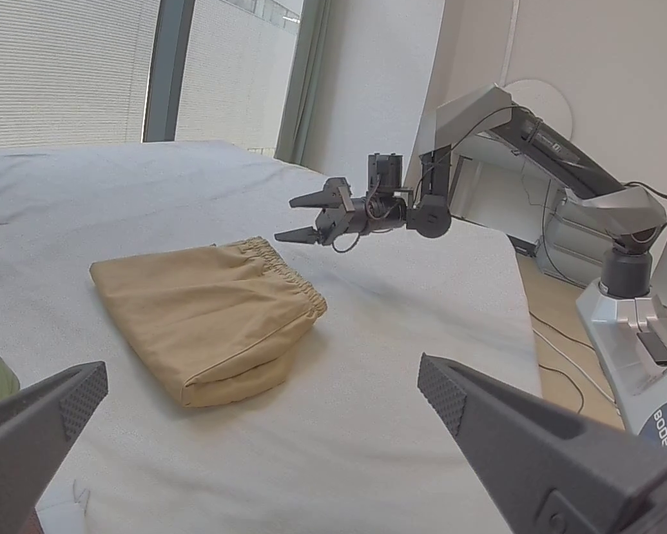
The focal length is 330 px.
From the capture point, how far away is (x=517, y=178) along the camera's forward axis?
8.066 feet

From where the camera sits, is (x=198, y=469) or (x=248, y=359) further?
(x=248, y=359)

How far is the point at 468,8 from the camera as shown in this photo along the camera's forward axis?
2.099 metres

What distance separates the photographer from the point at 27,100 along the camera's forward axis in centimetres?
77.2

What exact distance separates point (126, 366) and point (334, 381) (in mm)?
229

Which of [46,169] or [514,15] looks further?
[514,15]

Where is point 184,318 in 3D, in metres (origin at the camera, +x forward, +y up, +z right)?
(0.339, -0.060, -0.157)

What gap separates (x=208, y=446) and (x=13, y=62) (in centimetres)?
133.7

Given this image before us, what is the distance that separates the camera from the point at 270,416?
12.75 inches

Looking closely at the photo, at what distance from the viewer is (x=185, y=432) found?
0.273 m

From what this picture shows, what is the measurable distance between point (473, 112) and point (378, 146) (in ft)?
5.614

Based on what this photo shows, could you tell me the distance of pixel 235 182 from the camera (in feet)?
3.242

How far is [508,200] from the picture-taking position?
255.5 cm

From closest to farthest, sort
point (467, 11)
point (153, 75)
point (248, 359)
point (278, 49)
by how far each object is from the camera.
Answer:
point (248, 359) → point (153, 75) → point (278, 49) → point (467, 11)

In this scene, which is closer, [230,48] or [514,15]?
[230,48]

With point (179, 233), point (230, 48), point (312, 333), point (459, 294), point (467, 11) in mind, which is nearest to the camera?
point (312, 333)

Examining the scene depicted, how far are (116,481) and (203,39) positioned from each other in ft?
5.719

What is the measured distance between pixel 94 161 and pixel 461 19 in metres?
2.731

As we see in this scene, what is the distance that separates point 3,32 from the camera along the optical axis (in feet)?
1.876

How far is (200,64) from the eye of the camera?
53.43 inches

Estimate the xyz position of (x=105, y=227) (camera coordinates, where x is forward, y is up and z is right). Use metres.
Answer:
(0.509, 0.057, -0.406)

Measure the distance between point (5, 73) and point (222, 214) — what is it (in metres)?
0.986

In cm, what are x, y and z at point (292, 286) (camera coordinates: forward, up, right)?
(43.9, -2.6, -5.3)
